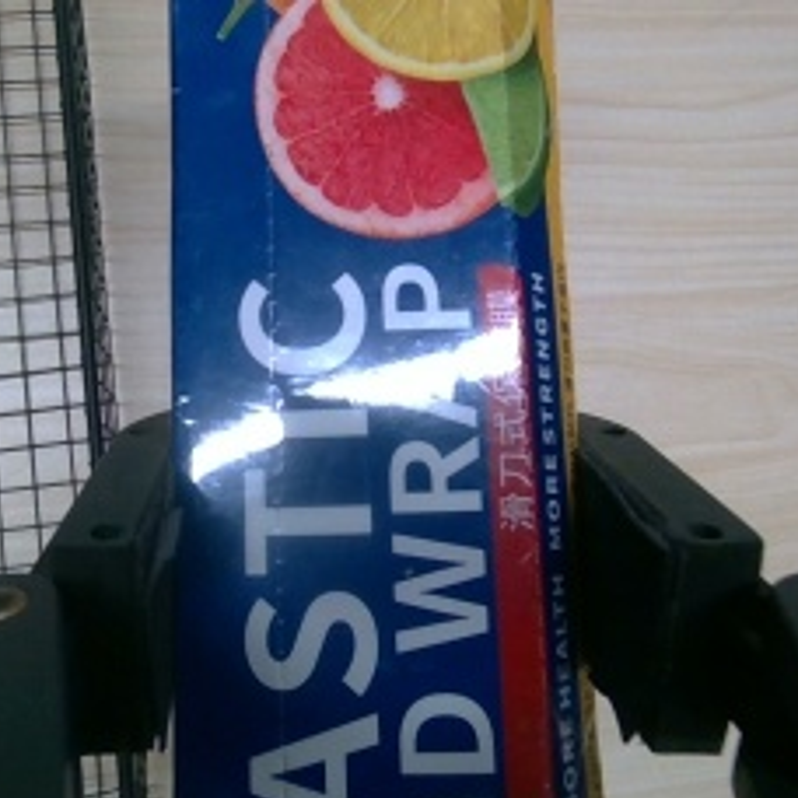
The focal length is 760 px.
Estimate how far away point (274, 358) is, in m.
0.08
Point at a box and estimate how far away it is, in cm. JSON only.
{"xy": [383, 694], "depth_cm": 7.5}
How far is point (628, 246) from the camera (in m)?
0.29
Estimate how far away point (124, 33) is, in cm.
27.4
